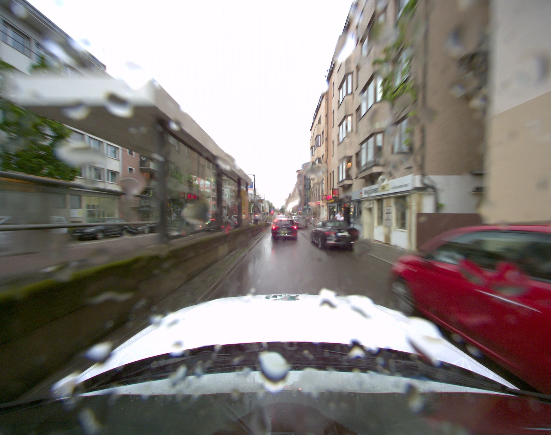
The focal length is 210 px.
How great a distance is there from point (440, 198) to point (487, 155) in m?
3.41

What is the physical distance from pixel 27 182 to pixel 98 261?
3.51ft

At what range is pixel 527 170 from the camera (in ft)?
15.3

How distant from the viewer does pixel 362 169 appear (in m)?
13.3

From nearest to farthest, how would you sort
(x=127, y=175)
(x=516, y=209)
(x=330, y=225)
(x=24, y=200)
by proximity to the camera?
(x=24, y=200), (x=516, y=209), (x=330, y=225), (x=127, y=175)

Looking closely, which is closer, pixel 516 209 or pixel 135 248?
pixel 135 248

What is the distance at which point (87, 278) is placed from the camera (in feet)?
6.94

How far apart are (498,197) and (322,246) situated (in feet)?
20.0

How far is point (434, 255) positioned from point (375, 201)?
10283mm

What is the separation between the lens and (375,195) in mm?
12160

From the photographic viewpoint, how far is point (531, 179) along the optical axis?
15.1ft

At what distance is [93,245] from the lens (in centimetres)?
1148

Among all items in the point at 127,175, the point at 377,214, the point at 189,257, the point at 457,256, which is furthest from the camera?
the point at 127,175

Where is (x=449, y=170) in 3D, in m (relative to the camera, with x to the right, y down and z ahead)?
(7.11, -1.89, 8.60)

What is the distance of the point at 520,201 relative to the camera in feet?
15.7

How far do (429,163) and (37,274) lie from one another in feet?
36.6

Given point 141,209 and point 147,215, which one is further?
point 141,209

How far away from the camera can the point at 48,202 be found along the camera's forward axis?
2.00 m

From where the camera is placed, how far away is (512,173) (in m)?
4.96

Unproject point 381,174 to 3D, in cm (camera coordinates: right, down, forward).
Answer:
(569, -226, 1145)

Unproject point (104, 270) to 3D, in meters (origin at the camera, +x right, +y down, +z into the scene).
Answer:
(-1.95, 0.60, 2.30)

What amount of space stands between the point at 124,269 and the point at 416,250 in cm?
378

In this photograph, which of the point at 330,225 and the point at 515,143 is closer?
the point at 515,143
